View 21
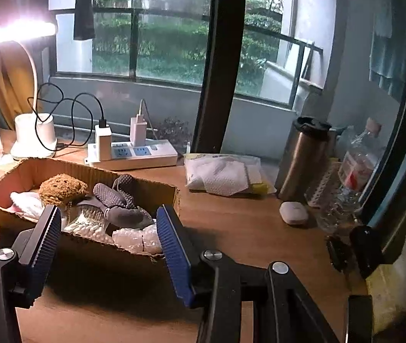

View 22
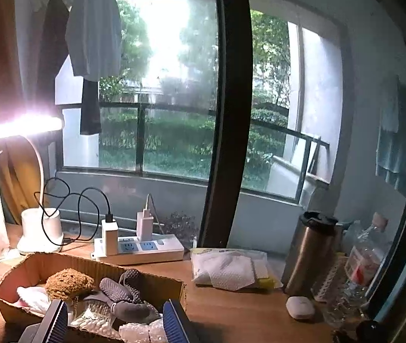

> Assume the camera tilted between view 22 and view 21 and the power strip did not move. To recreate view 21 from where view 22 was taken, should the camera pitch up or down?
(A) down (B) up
(A) down
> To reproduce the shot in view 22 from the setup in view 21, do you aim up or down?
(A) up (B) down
(A) up
